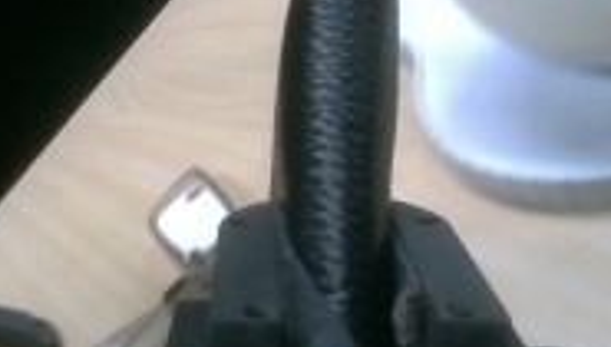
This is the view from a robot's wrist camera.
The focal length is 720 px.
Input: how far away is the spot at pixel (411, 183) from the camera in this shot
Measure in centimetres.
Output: 29.1 cm.
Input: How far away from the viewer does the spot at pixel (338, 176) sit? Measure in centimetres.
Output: 10.1 cm.
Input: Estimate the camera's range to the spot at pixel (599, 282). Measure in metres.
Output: 0.218 m.
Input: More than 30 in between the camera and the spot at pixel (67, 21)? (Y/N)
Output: Y.
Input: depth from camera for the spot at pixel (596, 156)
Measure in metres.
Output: 0.231 m.
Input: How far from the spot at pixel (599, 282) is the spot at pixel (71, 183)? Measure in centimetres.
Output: 36.8 cm.
